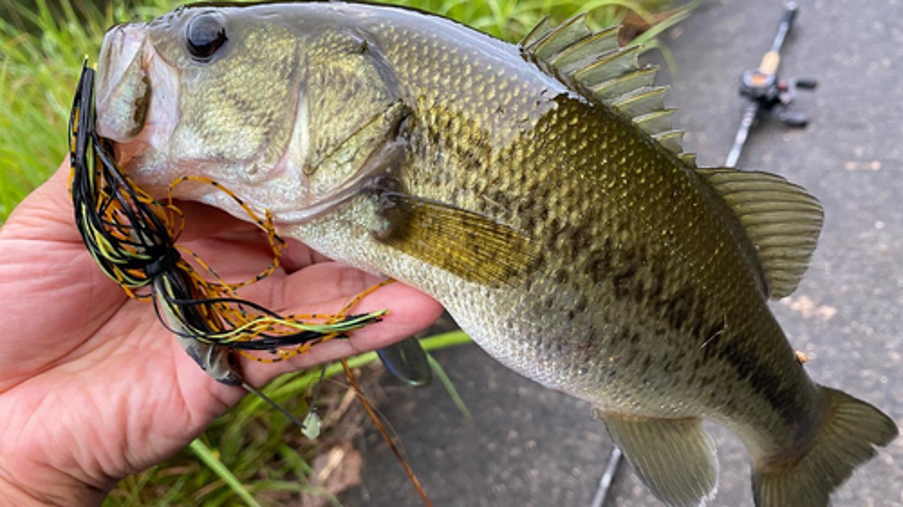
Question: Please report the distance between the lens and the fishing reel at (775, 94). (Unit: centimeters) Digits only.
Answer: 98.8

